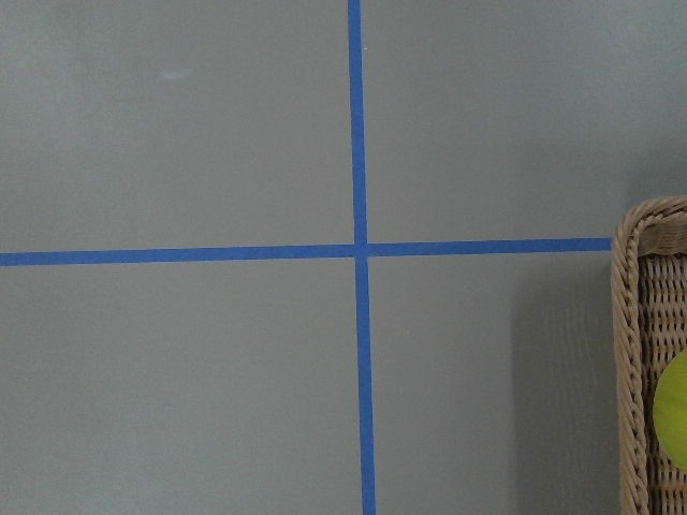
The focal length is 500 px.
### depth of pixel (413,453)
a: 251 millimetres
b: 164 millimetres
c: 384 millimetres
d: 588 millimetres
c

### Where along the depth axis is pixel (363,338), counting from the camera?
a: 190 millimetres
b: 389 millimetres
b

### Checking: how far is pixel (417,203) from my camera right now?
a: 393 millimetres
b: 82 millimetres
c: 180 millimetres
a

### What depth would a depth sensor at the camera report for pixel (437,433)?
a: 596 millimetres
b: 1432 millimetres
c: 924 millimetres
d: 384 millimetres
d

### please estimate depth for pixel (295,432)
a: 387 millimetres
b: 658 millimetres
a

